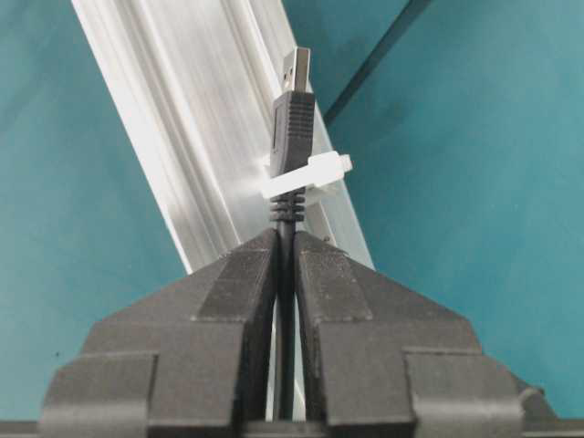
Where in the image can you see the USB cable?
[290, 155]

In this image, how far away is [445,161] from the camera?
24.1 centimetres

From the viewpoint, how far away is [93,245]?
209 mm

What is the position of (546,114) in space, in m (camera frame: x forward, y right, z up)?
(0.249, 0.108, 0.048)

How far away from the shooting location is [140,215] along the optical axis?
213mm

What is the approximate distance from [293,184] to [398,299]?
65mm

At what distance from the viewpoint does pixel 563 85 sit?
249mm

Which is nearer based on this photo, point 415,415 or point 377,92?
point 415,415

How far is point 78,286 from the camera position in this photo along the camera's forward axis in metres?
0.210

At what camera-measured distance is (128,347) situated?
0.076 meters

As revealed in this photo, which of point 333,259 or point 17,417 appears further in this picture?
point 17,417

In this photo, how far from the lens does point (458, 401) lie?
0.227 ft

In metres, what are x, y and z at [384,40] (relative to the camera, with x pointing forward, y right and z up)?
(0.227, 0.037, 0.072)

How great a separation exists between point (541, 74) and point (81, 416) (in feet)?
0.776

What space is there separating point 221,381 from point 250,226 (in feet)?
0.415

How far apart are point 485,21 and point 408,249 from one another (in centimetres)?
9.6

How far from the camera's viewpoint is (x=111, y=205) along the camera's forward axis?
209mm
